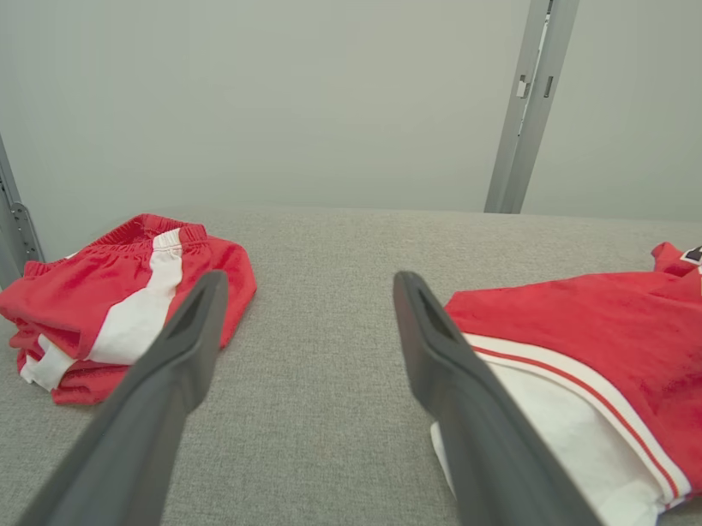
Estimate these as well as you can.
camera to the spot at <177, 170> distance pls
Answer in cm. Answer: 77.5 centimetres
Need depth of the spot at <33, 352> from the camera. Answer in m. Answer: 0.238 metres
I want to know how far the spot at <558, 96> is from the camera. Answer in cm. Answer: 77.1 centimetres
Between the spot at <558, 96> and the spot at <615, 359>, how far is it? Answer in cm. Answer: 67.3 centimetres
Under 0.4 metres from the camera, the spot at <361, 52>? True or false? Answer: false
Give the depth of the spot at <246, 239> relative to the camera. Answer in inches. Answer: 16.7 inches
